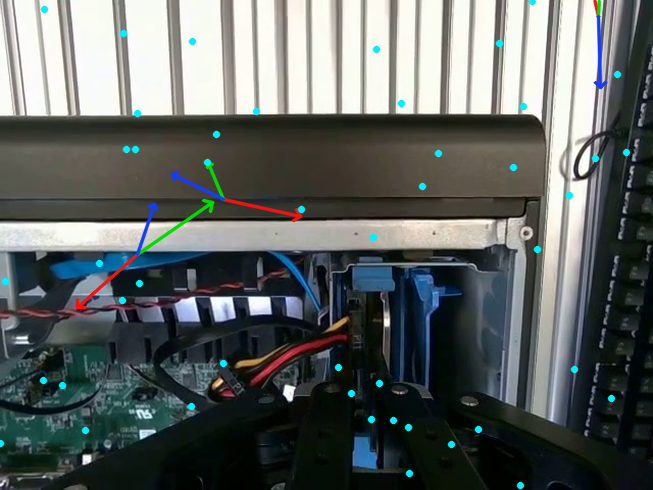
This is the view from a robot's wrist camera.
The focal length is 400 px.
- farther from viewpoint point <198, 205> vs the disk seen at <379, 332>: the disk seen at <379, 332>
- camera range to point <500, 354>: 171 mm
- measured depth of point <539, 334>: 335 mm
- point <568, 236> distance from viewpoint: 324 mm
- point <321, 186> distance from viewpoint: 141 mm
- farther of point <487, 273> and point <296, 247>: point <487, 273>
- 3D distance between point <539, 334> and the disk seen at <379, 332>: 230 mm
